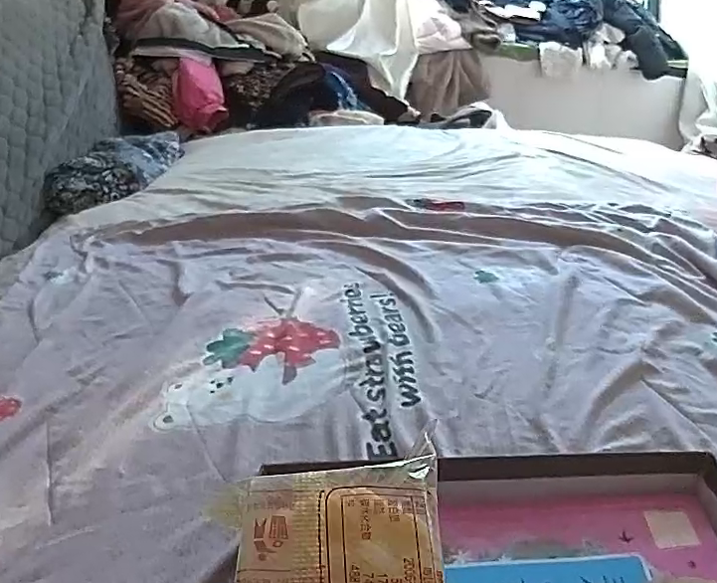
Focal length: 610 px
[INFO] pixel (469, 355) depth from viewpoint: 20in.
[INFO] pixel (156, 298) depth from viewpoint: 25in.
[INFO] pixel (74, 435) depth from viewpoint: 17in.
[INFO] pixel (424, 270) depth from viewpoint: 26in.
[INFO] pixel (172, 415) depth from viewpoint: 18in.
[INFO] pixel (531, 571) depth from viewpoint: 12in.
